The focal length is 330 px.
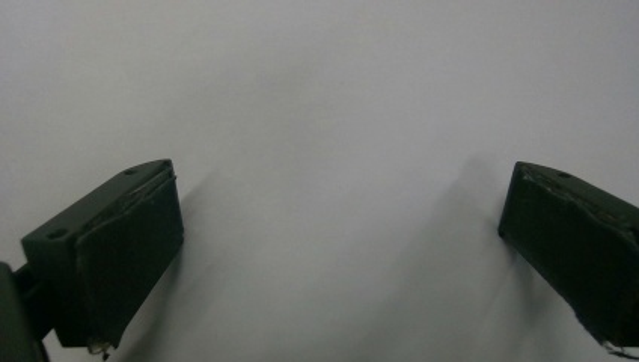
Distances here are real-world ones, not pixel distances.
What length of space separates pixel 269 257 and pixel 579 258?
0.240 feet

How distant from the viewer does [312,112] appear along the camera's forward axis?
0.381 ft

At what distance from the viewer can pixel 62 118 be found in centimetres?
11.0

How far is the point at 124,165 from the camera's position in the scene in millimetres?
105

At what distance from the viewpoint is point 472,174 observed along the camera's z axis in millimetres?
109

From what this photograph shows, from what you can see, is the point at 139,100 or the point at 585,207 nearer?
the point at 585,207

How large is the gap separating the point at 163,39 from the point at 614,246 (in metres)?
0.148

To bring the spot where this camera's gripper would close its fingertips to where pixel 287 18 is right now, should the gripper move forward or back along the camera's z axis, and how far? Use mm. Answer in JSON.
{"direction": "forward", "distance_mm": 22}

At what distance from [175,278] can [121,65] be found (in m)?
0.082

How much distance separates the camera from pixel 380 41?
0.129 meters

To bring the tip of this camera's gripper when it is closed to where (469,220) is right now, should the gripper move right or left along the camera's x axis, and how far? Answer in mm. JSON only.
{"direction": "right", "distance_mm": 42}

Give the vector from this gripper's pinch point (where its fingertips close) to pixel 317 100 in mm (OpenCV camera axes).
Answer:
(-6, -25, 10)

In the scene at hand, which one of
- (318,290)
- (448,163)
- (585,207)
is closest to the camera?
(585,207)

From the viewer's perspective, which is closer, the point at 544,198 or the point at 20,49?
the point at 544,198

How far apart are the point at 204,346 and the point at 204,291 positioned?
1.3 cm

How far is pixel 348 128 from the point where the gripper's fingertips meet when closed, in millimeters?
16

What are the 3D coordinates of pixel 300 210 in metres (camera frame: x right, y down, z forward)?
(-0.006, 0.009, 0.100)

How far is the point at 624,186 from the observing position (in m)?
0.108

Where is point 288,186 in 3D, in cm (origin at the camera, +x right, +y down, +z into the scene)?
(-1.0, 0.2, 10.4)

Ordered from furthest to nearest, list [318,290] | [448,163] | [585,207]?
[448,163], [318,290], [585,207]

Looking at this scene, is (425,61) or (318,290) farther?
(425,61)

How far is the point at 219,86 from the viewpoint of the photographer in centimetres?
11.9

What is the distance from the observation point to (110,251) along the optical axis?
6.2 cm

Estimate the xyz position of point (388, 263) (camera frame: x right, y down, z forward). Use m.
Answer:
(0.020, 0.024, 0.094)

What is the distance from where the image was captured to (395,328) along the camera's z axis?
8.7cm

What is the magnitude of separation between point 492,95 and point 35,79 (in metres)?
0.166

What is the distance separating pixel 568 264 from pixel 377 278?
0.146 feet
